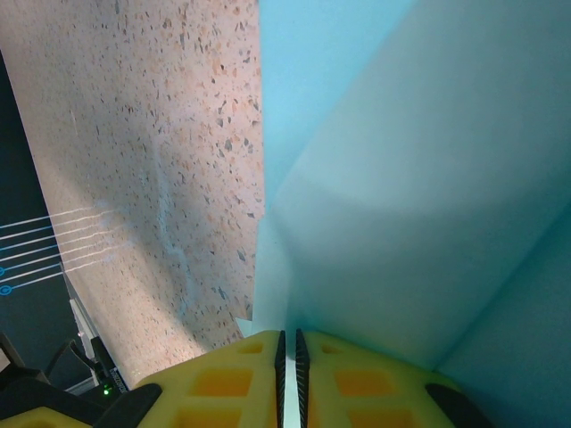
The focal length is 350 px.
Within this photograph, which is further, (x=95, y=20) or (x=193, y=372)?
(x=95, y=20)

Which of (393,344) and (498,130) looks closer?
(498,130)

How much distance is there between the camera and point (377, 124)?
6.1cm

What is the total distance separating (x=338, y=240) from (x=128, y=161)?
5.49 inches

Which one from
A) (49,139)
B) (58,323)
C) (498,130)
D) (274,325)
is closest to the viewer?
(498,130)

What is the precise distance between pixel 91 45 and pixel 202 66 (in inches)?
4.29

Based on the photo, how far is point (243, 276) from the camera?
11.6cm

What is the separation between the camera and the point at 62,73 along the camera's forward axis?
0.764 ft

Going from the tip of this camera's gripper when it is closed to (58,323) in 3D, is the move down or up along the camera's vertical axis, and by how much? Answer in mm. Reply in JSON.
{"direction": "down", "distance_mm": 163}

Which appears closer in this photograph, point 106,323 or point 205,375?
point 205,375

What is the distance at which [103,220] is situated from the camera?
256 millimetres

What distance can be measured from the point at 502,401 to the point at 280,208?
59mm

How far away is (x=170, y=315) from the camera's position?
190 millimetres

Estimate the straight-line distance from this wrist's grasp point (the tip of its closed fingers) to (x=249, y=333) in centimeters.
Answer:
3.5

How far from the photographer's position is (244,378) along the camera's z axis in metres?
0.067

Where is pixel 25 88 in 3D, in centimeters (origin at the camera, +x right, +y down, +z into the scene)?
(-28.8, -14.2, 38.1)

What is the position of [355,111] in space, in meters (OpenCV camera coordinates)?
(0.013, -0.020, 0.064)

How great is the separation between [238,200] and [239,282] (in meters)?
0.030

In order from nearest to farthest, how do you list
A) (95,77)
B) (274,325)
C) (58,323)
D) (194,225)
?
(274,325) < (194,225) < (95,77) < (58,323)

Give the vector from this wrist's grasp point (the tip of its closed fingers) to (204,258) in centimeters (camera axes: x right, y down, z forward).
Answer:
(-3.3, -1.9, 4.2)

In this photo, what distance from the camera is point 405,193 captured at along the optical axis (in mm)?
61

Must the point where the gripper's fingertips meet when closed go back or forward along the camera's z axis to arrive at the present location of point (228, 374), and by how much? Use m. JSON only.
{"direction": "back", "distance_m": 0.024}

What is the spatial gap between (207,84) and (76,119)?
18.4cm

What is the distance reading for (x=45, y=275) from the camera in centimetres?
60.4

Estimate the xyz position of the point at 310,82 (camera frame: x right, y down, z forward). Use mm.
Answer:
(5, -28, 71)

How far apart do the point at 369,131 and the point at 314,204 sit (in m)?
0.022

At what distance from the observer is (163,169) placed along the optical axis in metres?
0.143
